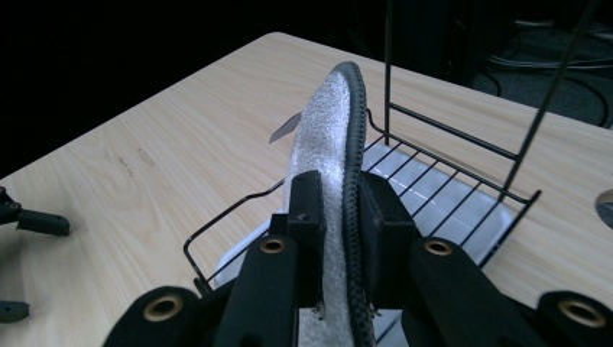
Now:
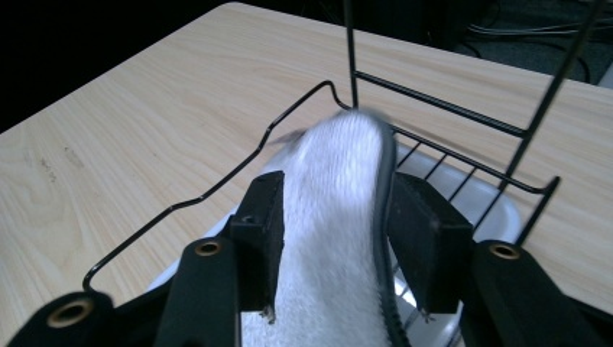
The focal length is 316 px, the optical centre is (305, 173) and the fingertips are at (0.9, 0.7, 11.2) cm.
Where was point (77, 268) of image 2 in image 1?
[157, 244]
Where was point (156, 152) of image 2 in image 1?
[216, 157]
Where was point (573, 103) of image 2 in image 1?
[566, 137]
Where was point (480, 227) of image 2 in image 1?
[479, 228]
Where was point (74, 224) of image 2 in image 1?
[151, 210]
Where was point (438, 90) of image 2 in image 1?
[454, 120]
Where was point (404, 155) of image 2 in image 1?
[423, 170]
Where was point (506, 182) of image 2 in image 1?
[504, 195]
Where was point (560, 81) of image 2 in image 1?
[543, 115]
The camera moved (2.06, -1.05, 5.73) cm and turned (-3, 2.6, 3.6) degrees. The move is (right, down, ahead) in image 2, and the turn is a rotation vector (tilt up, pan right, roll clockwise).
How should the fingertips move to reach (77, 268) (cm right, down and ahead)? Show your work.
In image 1: (157, 244)
Lens distortion: small
Corrected for the turn = (157, 244) rotated by (3, -2.6, -3.6) degrees = (145, 238)
Disparity in x = 145 − 77 = 68 px
Pixels from centre = 145 − 305 = -160 px
Depth = (focal length × move right − pixels from centre × move ahead) ÷ disparity = (316 × 2.06 − (-160) × 5.73) ÷ 68 = (650.96 − (-916.8)) ÷ 68 = 1567.76 ÷ 68 = 23.1 cm
Right of the camera ≈ -16.9 cm
Down from the camera ≈ 7.0 cm
From the fingertips = (right, down, depth) − fingertips = (-16.9, 7.0, 23.1) − (0.9, 0.7, 11.2) = (-17.8, 6.3, 11.9) cm
If I closed now, would that point be between the fingertips? no
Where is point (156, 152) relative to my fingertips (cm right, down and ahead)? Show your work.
In image 1: (216, 157)
Lens distortion: small
Corrected for the turn = (216, 157) rotated by (3, -2.6, -3.6) degrees = (199, 146)
Disparity in x = 199 − 156 = 43 px
Pixels from centre = 199 − 305 = -106 px
Depth = (focal length × move right − pixels from centre × move ahead) ÷ disparity = (316 × 2.06 − (-106) × 5.73) ÷ 43 = (650.96 − (-607.38)) ÷ 43 = 1258.34 ÷ 43 = 29.3 cm
Right of the camera = (x − centre x) × depth ÷ focal length = (156 − 305) × 29.3 ÷ 316 = -13.8 cm
Down from the camera = (y − centre y) × depth ÷ focal length = (152 − 173) × 29.3 ÷ 316 = -1.9 cm
From the fingertips = (right, down, depth) − fingertips = (-13.8, -1.9, 29.3) − (0.9, 0.7, 11.2) = (-14.7, -2.6, 18.1) cm
If I closed now, would that point be between the fingertips? no
